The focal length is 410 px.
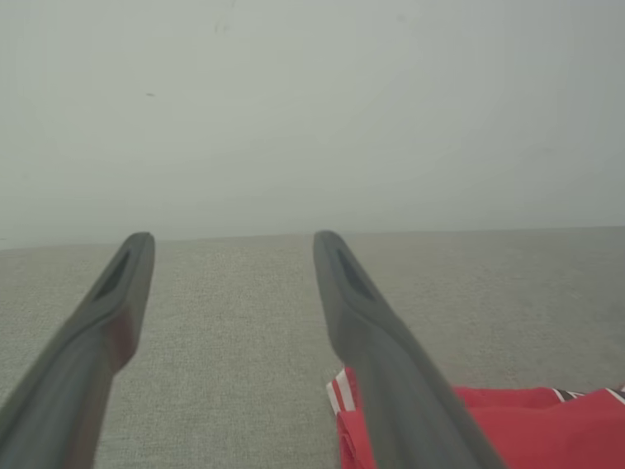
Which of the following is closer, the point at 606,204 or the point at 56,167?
the point at 56,167

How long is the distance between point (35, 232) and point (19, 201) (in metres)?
0.057

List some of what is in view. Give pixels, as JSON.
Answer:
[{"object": "garment", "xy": [588, 452]}]

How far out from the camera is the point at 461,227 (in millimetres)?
759

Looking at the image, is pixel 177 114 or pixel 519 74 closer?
pixel 177 114

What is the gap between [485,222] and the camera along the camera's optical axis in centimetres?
76.5

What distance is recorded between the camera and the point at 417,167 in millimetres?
690

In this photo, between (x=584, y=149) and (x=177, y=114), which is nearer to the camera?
(x=177, y=114)

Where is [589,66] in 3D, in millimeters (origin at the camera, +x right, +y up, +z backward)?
(428, 261, -672)

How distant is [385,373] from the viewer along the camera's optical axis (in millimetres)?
71

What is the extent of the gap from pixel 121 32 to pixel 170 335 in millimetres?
432

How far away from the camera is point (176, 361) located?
0.300 metres

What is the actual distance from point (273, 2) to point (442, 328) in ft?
1.511

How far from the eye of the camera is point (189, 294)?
1.243ft

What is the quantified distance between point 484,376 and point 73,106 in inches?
23.41

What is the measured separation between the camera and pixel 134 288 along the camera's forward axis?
8.5cm

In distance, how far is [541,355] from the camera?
0.338 metres

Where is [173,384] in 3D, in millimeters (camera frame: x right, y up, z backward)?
(-98, -107, -282)
